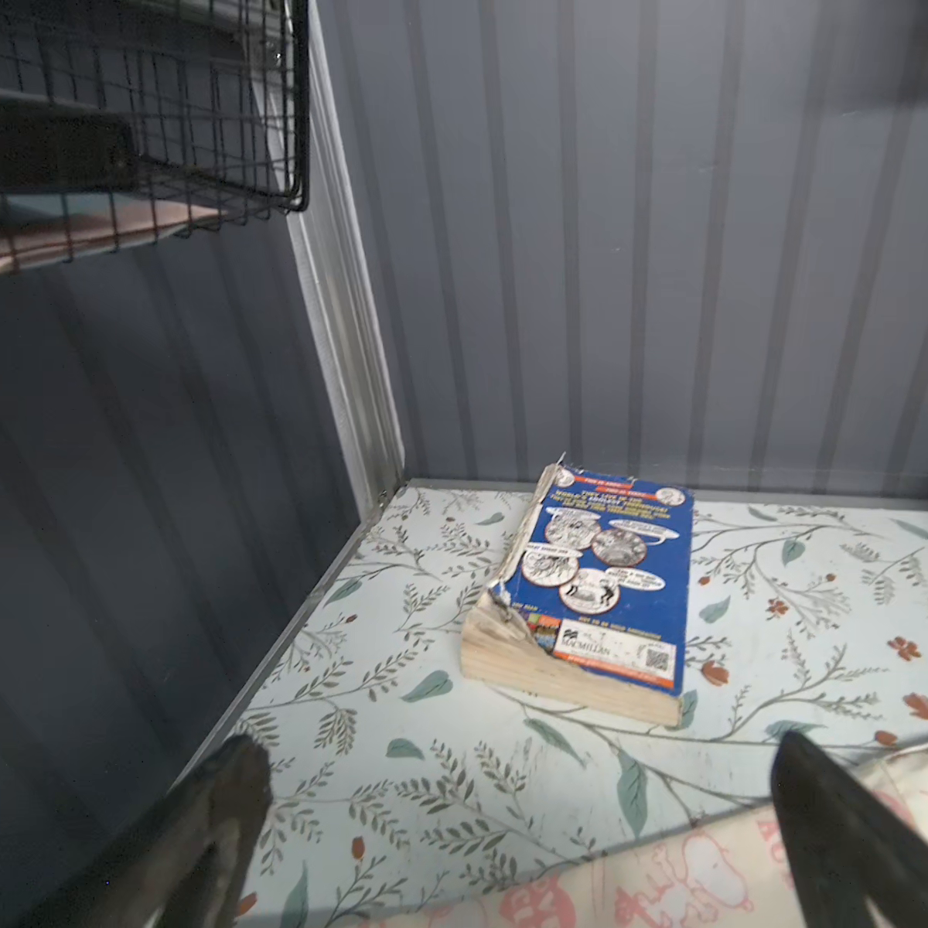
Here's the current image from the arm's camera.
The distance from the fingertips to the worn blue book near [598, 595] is 249 mm.
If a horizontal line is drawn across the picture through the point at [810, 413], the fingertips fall below it.
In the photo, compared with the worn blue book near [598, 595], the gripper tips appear lower.
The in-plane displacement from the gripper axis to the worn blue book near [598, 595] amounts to 56 mm right and 136 mm down.
